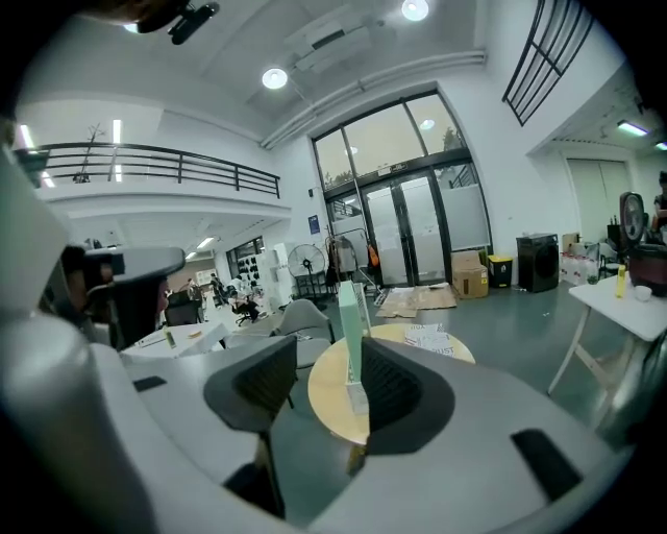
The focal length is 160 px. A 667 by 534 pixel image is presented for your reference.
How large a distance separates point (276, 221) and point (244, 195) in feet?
4.677

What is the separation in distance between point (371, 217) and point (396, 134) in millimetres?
1984

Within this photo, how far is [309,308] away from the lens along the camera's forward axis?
134.9cm

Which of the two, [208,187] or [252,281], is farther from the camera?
[252,281]

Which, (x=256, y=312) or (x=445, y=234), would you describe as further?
(x=256, y=312)

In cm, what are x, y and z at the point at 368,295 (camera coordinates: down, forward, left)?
(68.1, 322.0, -74.9)

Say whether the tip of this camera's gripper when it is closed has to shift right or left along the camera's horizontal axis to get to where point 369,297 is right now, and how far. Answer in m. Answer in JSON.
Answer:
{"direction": "right", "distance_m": 0.762}

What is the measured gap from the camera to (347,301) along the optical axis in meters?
0.312

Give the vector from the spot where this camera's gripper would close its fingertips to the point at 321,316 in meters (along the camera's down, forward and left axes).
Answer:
(0.389, 1.157, 0.087)

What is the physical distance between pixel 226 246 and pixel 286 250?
4.026m

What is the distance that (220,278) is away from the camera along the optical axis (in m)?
6.750

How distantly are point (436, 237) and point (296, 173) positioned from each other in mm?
3636

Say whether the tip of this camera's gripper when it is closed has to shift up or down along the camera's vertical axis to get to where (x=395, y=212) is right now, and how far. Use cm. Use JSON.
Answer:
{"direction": "up", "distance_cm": 110.6}

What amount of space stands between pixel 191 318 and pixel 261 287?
14.624 feet

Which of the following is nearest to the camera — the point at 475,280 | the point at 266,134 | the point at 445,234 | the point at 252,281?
the point at 475,280

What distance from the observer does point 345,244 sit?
3299 mm

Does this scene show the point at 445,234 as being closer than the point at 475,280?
No

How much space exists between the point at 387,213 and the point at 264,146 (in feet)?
12.740

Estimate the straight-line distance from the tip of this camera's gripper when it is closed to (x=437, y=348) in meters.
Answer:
0.559

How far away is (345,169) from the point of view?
342.4cm

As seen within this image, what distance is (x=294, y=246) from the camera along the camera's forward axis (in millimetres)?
4130

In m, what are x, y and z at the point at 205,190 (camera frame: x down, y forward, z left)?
(-1.290, 2.180, 2.241)

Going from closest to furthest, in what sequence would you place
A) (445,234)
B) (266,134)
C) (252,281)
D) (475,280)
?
(475,280) < (445,234) < (266,134) < (252,281)

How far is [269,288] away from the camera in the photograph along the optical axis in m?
4.179

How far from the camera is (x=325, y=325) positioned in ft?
4.063

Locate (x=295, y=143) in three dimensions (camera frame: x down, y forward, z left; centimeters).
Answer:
(-325.5, 360.0, 101.2)

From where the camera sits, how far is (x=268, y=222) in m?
4.326
